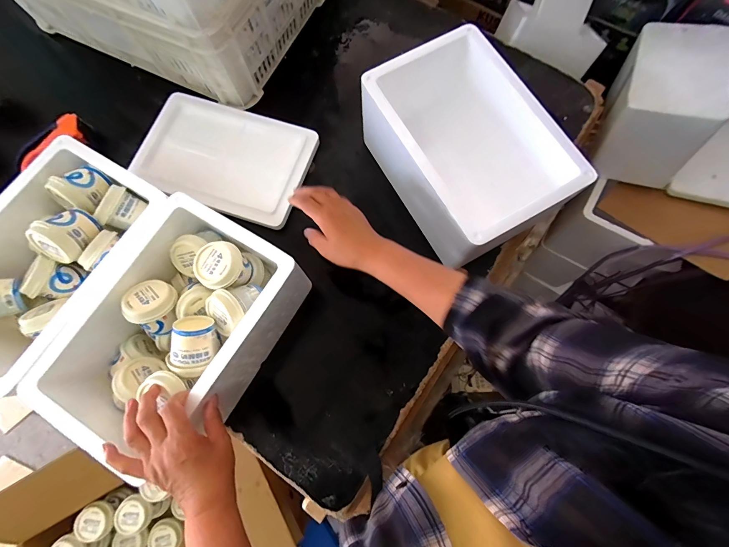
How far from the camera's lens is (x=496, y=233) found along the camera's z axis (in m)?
0.458

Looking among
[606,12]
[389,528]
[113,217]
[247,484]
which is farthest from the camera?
[606,12]

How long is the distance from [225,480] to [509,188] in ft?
2.000

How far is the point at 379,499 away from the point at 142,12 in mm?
782

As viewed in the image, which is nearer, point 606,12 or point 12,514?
point 12,514

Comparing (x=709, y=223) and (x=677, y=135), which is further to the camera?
(x=709, y=223)

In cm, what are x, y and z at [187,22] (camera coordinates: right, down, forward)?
(-27.9, -39.4, 50.2)

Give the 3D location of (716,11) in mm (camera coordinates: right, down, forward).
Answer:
(728, -541, 660)

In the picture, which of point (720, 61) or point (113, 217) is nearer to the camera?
point (113, 217)

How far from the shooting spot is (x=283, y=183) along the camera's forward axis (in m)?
0.619

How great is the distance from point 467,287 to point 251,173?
475mm

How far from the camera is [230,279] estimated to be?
1.531 ft

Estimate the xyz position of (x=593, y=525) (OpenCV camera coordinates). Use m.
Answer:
(0.132, 0.146, 0.185)

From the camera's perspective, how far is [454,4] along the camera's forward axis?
829 mm

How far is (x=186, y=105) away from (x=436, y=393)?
79.8 centimetres

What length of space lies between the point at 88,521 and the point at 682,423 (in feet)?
3.167

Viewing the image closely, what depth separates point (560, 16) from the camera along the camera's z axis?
2.418 feet

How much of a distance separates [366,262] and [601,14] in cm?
88.9

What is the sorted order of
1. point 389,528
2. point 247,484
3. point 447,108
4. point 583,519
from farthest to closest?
point 247,484 → point 447,108 → point 389,528 → point 583,519

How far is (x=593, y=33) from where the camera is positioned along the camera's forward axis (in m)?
0.744

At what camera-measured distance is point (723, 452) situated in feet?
0.543

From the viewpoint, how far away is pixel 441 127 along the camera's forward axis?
0.615 m

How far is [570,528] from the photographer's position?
0.192 m
